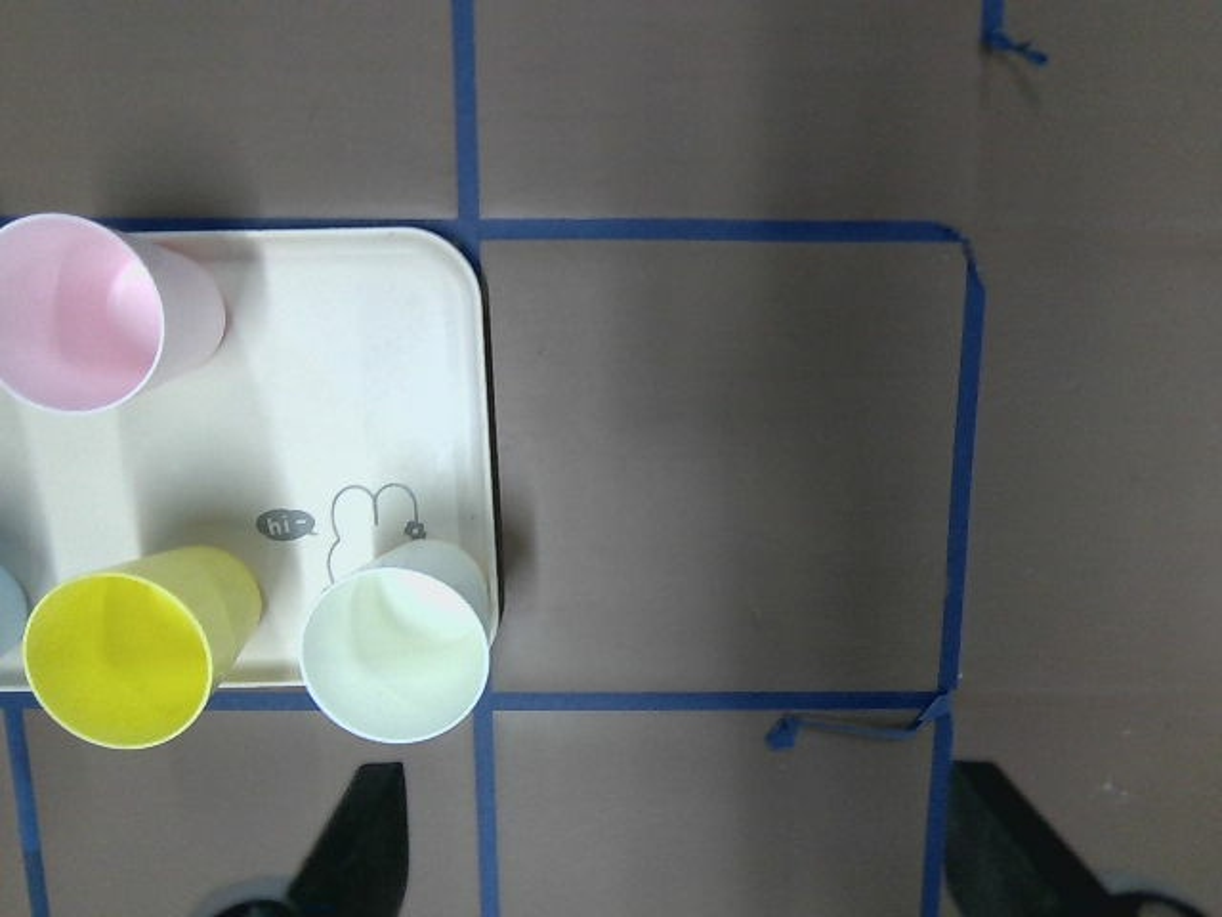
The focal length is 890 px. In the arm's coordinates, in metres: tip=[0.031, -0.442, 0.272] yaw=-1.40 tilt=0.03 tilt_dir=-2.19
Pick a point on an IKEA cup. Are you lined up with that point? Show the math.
IKEA cup: at (396, 639)
Where the gripper would land: (633, 502)
Offset right in the image ≈ -0.121 m
Offset up in the image ≈ -0.066 m
Image right, in the arm's axes = (cos(yaw), sin(yaw)) = (cos(-1.40), sin(-1.40)) = (0.170, -0.985)
Image up, in the arm's axes = (-sin(yaw), cos(yaw)) = (0.985, 0.170)
Move = offset right * image right + offset up * image up = -0.121 * (0.170, -0.985) + (-0.066) * (0.985, 0.170) = (-0.086, 0.108) m
New position = tip + move = (0.031, -0.442) + (-0.086, 0.108) = (-0.055, -0.334) m
Length of the move = sqrt((-0.086)^2 + 0.108^2) = 0.138 m
Lined up (within 0.02 m)? 0.138 >= 0.02, so no
